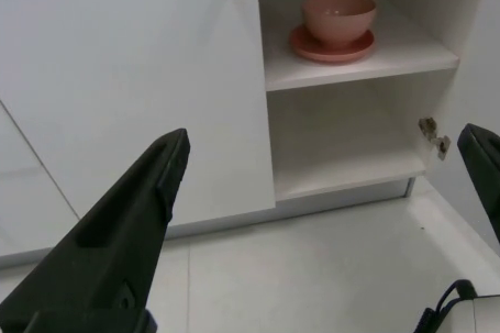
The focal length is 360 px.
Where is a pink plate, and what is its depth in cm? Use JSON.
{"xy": [308, 47], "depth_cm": 66.0}
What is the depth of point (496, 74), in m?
0.587
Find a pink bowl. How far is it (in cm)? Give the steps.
Position in the image: (332, 28)
Edges: (304, 20), (373, 20)
Size in pixels = 373 - 304 = 69 px
True size ≈ 12.4 cm
Depth = focal length · true size / size in pixels = 360 · 12.4 / 69 = 64.7 cm
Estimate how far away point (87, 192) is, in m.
0.637
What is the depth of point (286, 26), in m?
0.764
